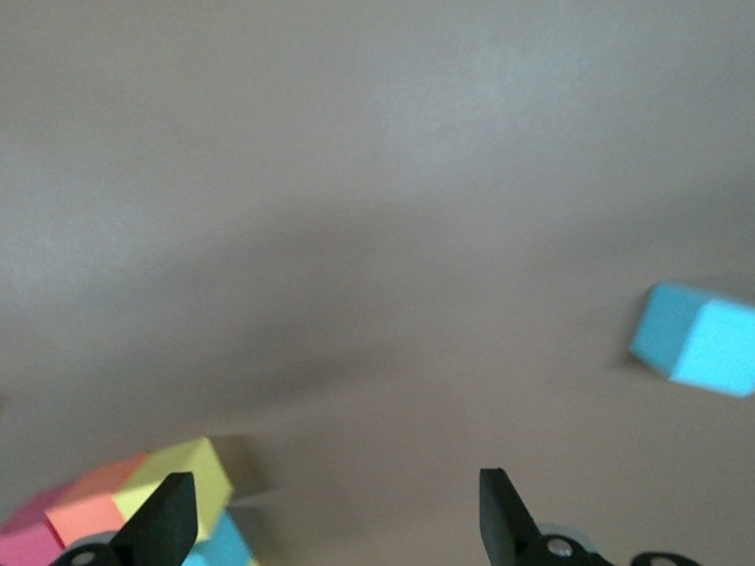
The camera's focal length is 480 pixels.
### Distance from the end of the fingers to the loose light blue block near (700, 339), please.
Roughly 28.9 cm.

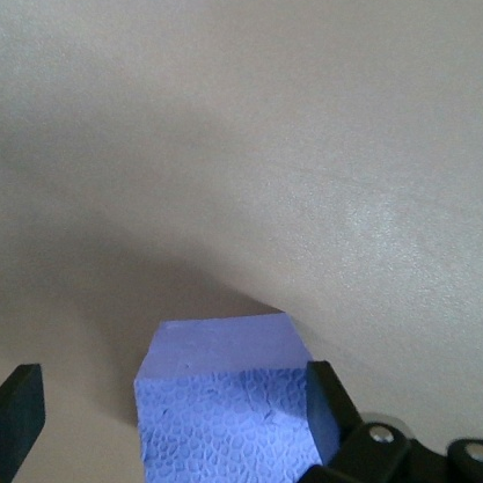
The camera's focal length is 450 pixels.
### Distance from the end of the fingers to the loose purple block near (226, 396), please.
Roughly 2.5 cm.

